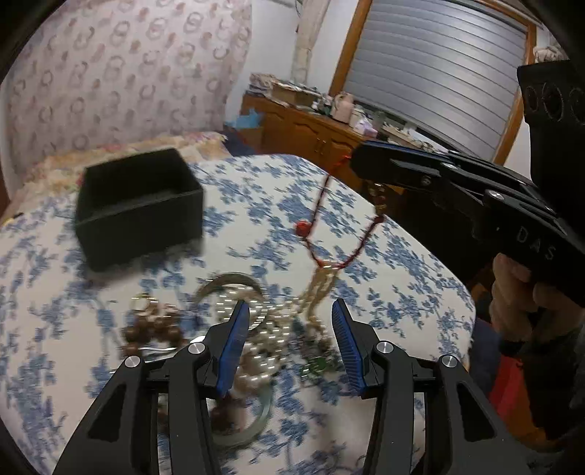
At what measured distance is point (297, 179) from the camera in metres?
0.383

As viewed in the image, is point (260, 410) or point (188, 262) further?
point (188, 262)

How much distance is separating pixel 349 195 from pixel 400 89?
1.590 m

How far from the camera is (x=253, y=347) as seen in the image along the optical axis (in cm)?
14.4

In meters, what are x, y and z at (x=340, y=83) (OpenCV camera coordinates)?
(0.423, -1.465, 1.560)

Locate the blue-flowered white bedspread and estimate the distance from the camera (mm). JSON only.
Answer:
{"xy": [384, 256], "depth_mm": 284}

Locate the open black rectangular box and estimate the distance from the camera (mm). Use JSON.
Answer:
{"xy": [139, 205], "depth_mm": 151}

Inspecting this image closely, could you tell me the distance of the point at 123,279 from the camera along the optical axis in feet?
0.521

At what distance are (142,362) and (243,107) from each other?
2382 millimetres

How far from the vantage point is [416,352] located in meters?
0.183

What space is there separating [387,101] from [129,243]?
1.903 m

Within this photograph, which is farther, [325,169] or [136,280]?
[325,169]

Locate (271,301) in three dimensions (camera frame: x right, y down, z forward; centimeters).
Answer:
(-1.8, 4.6, 19.0)

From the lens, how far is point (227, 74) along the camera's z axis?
5.076 ft

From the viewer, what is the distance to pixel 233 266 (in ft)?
0.679

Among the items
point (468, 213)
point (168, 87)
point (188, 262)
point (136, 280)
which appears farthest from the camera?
point (168, 87)

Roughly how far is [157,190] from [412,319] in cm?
35.4

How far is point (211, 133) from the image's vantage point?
4.170ft

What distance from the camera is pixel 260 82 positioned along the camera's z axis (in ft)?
5.634
